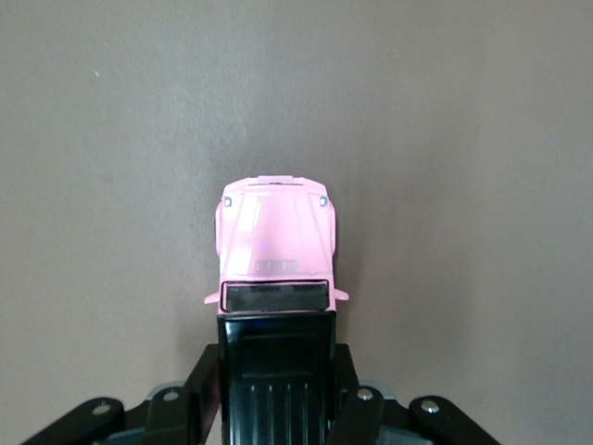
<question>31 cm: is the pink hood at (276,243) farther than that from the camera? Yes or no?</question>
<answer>No.</answer>
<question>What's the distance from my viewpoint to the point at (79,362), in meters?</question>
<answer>0.174 m.</answer>
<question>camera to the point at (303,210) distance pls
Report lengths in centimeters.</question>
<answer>14.9 cm.</answer>
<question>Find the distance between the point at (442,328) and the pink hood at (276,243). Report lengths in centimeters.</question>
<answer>10.1 cm.</answer>
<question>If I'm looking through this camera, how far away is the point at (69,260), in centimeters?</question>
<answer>17.1 cm.</answer>
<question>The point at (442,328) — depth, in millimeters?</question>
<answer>182 mm.</answer>
